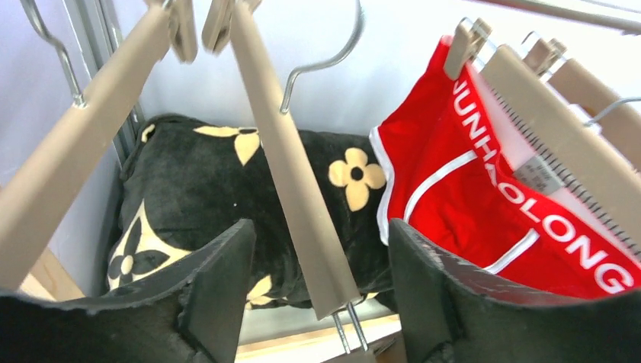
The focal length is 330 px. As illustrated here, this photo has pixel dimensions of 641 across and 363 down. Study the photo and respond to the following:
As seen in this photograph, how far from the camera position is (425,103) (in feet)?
1.25

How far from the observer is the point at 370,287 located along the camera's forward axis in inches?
21.59

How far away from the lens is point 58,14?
1.100 ft

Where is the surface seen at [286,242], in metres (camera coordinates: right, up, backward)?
(-0.047, -0.085, -0.460)

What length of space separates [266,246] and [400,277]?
13.69 inches

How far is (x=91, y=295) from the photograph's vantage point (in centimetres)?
44.2

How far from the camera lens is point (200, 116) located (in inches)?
22.66

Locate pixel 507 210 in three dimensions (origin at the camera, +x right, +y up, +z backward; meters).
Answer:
(0.174, -0.027, -0.300)

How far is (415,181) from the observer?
385 millimetres

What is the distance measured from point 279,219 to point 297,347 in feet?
0.77

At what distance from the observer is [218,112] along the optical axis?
0.57 metres

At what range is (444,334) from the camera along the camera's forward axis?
0.253 ft

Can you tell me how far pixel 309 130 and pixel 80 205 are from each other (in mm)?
352

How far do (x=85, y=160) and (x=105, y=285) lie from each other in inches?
17.06

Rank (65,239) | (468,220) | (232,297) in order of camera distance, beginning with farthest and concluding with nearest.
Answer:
(65,239)
(468,220)
(232,297)

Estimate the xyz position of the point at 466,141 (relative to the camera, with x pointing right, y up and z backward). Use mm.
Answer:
(144, 39, -321)

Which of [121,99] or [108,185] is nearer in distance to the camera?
[121,99]

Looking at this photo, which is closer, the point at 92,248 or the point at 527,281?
the point at 527,281

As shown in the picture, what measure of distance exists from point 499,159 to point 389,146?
158 millimetres

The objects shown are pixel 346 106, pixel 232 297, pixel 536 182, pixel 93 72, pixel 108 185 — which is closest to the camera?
pixel 232 297

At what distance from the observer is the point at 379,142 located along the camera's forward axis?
44.2 cm

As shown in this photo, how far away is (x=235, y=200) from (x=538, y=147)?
0.35 meters

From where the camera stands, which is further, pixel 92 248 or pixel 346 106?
pixel 346 106
